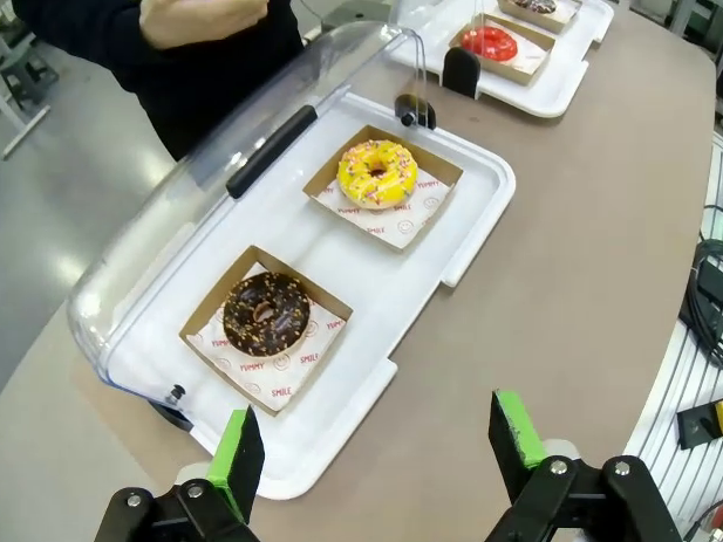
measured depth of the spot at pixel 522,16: 637 mm
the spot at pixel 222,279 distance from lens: 450 mm
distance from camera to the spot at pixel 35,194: 1873 mm
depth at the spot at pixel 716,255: 571 mm
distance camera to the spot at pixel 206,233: 294 mm
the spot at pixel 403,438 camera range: 386 mm
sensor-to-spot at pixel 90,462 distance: 1184 mm
